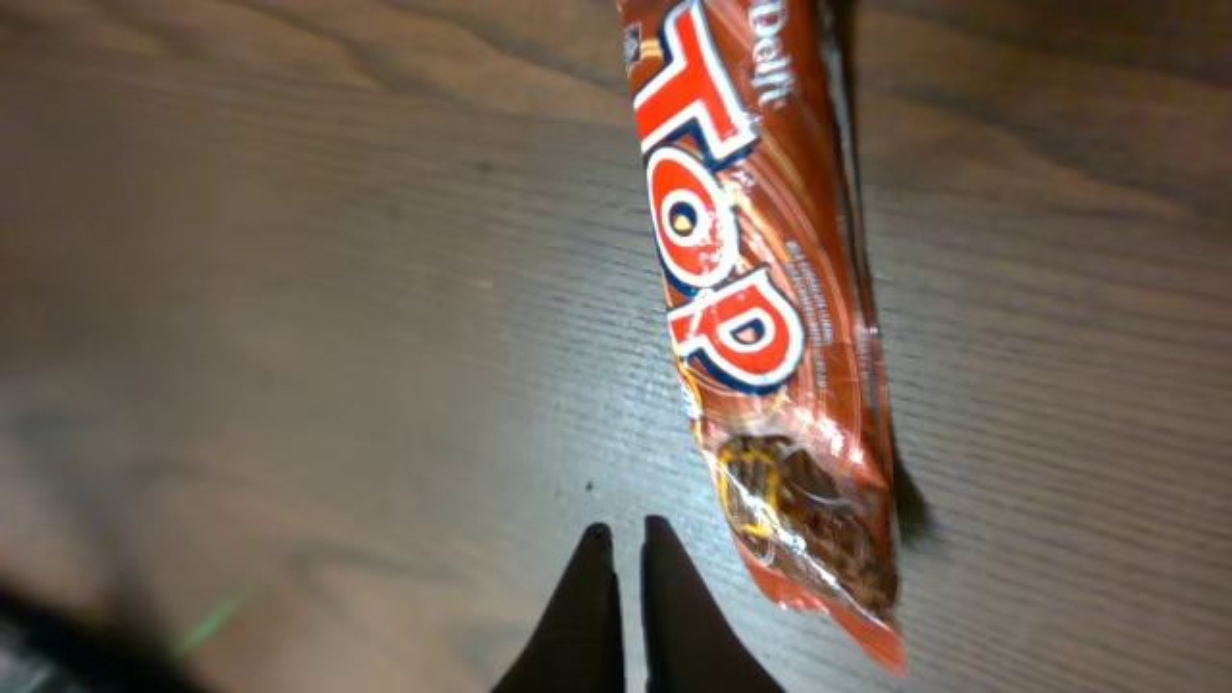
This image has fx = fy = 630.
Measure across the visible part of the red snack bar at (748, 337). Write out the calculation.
Actual span ~ 4.9 cm
Endpoints: (675, 347), (875, 320)
Span in the image = sqrt((875 - 675)**2 + (347 - 320)**2) = 202 px
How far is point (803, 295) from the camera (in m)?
0.140
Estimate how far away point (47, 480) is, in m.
0.361
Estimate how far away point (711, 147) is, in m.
0.132
